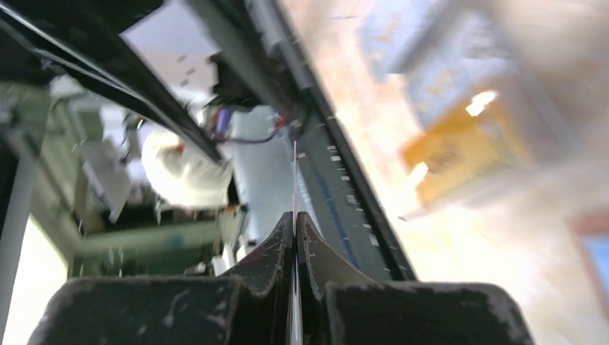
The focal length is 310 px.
How far does the spot at pixel (x=577, y=270) lie from the point of view of this shot? Answer in cm. A rough figure will do. Spell it out.
eighteen centimetres
In terms of depth, which comes first from the camera: the spot at pixel (x=556, y=62) or the spot at pixel (x=59, y=165)?
the spot at pixel (x=556, y=62)
Which one is more in the foreground, the spot at pixel (x=30, y=241) or the spot at pixel (x=434, y=246)?
the spot at pixel (x=434, y=246)
The spot at pixel (x=33, y=257) is less than 230 centimetres from camera, true? (yes/no)
no
